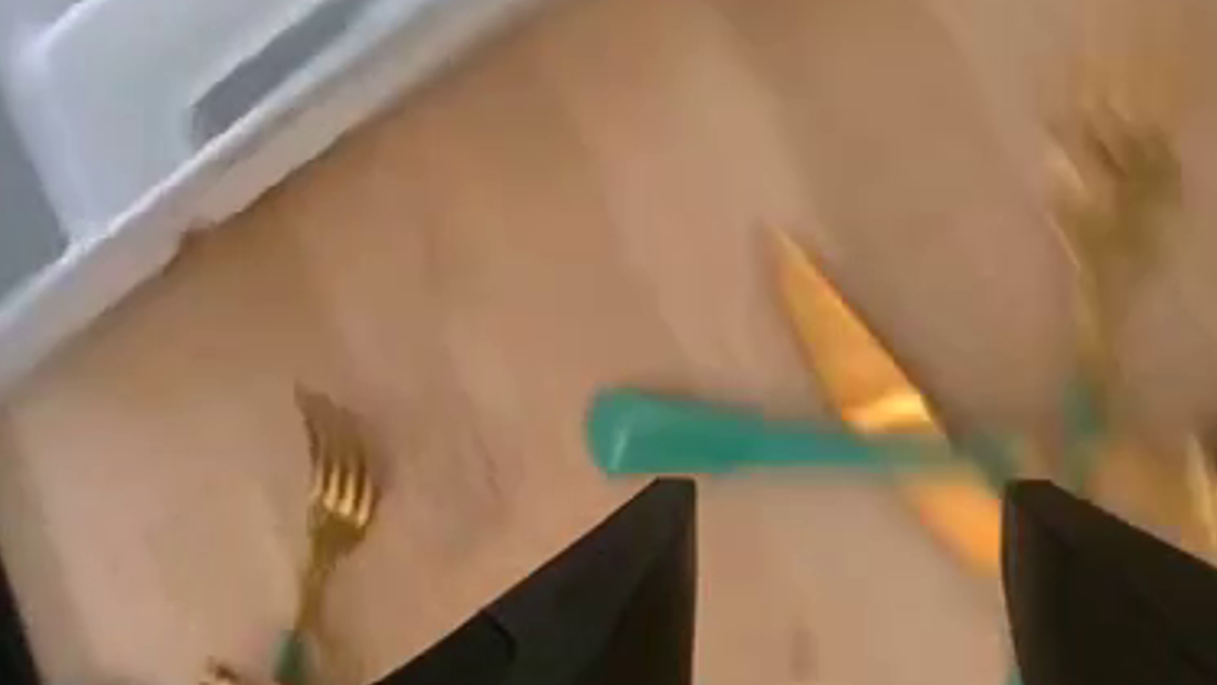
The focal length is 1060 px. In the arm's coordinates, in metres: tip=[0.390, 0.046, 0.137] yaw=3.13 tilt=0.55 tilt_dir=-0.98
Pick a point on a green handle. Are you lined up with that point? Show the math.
Green handle: pixel (712, 435)
Spot straight below the gripper: (1022, 480)
Offset right in the image ≈ -0.074 m
Offset up in the image ≈ 0.010 m
Image right, in the arm's axes = (cos(yaw), sin(yaw)) = (cos(3.13), sin(3.13)) = (-1.000, 0.012)
Image up, in the arm's axes = (-sin(yaw), cos(yaw)) = (-0.012, -1.000)
Move = offset right × image right + offset up × image up = -0.074 × (-1.000, 0.012) + 0.010 × (-0.012, -1.000) = (0.074, -0.011) m
Goal = tip + move = (0.390, 0.046) + (0.074, -0.011) = (0.464, 0.035) m
Length of the move = √(0.074² + (-0.011)²) = 0.075 m
Lined up (within 0.02 m)? 0.075 ≥ 0.02, so no
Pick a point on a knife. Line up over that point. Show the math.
Knife: pixel (859, 380)
Spot straight below the gripper: (1022, 480)
Offset right in the image ≈ -0.036 m
Offset up in the image ≈ 0.024 m
Image right, in the arm's axes = (cos(yaw), sin(yaw)) = (cos(3.13), sin(3.13)) = (-1.000, 0.012)
Image up, in the arm's axes = (-sin(yaw), cos(yaw)) = (-0.012, -1.000)
Move = offset right × image right + offset up × image up = -0.036 × (-1.000, 0.012) + 0.024 × (-0.012, -1.000) = (0.036, -0.024) m
Goal = tip + move = (0.390, 0.046) + (0.036, -0.024) = (0.426, 0.022) m
Length of the move = √(0.036² + (-0.024)²) = 0.043 m
Lined up to begin with (within 0.02 m)? 0.043 ≥ 0.02, so no
